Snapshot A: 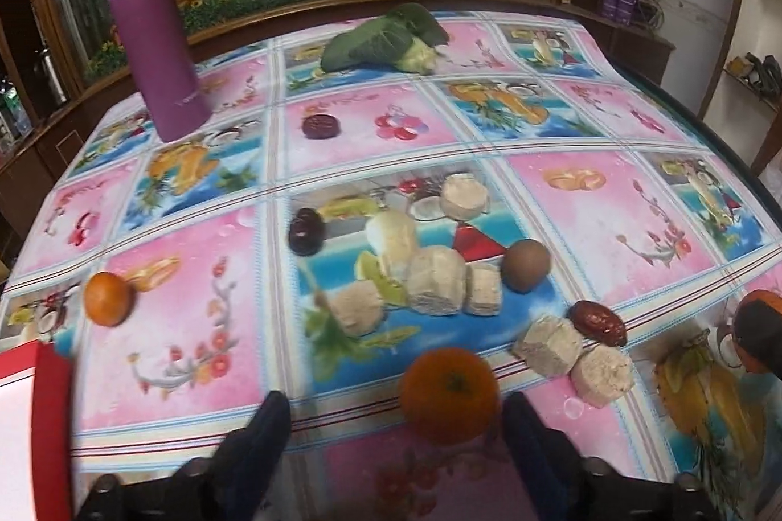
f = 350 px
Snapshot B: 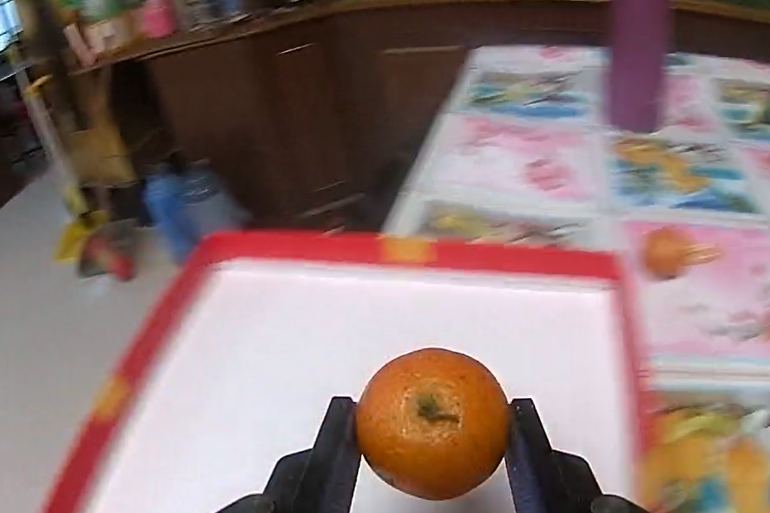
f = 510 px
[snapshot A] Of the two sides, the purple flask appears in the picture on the left.
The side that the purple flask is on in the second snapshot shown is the right.
